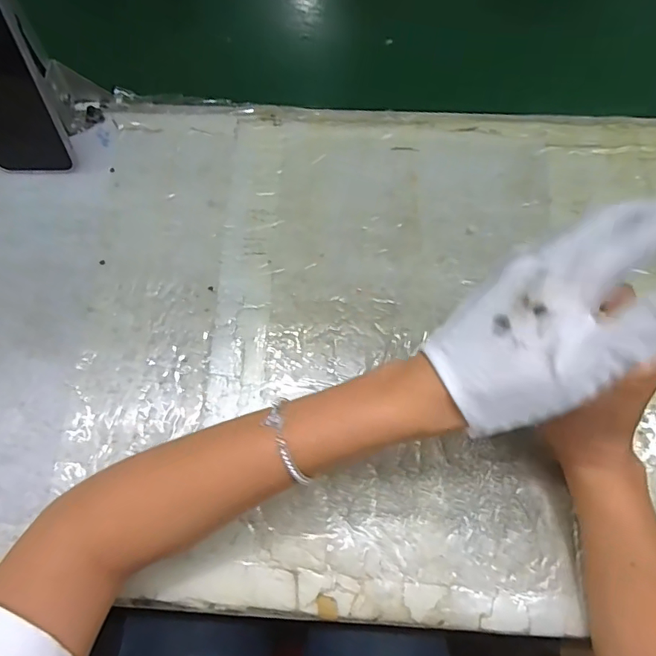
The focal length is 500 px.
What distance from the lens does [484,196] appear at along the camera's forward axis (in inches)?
17.61

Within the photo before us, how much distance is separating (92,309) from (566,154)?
42.7cm

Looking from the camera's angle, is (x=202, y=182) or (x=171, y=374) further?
(x=202, y=182)

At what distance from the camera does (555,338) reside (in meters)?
0.228

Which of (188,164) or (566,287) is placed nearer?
(566,287)

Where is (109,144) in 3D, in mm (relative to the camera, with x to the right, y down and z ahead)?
(-201, -169, 448)

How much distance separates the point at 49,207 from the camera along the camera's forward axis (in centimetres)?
41.2

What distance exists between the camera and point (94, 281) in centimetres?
40.2

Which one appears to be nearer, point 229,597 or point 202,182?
point 229,597

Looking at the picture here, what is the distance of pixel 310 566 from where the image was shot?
340 mm

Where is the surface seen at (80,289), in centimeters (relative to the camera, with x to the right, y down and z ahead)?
(-20.5, -3.2, 39.7)

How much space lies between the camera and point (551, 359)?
0.745 ft

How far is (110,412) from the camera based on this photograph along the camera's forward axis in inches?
14.50

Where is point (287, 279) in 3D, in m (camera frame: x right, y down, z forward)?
(-0.035, -0.040, 0.413)

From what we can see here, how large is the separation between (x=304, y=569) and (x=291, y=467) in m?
0.118

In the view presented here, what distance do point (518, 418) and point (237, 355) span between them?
219 mm

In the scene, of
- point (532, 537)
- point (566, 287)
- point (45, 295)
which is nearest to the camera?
point (566, 287)

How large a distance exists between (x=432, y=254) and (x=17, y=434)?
1.182ft

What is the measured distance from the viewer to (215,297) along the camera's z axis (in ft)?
1.325

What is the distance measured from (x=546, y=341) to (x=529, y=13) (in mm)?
736

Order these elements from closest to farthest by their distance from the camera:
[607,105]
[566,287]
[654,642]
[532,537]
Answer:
1. [566,287]
2. [654,642]
3. [532,537]
4. [607,105]

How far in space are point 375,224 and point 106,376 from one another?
0.253 m

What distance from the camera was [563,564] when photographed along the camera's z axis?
35.1cm
